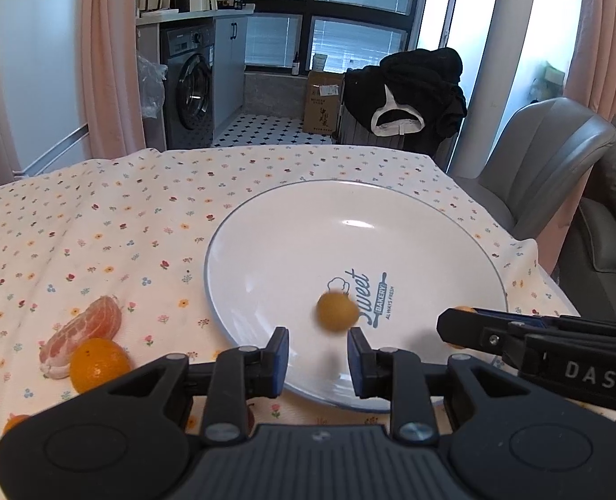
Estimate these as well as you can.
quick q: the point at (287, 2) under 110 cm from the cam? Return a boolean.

false

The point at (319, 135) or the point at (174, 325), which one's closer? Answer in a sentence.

In this photo, of the point at (174, 325) and the point at (319, 135), the one closer to the camera is the point at (174, 325).

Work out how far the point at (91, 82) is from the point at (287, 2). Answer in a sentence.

A string stretched from the point at (91, 82) to the point at (287, 2) would measure 191.8 cm.

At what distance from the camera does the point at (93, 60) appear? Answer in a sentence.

The point at (93, 60) has a depth from the camera of 76.0 cm.

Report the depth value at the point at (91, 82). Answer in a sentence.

From the viewpoint of this photo, the point at (91, 82) is 79.6 cm away.

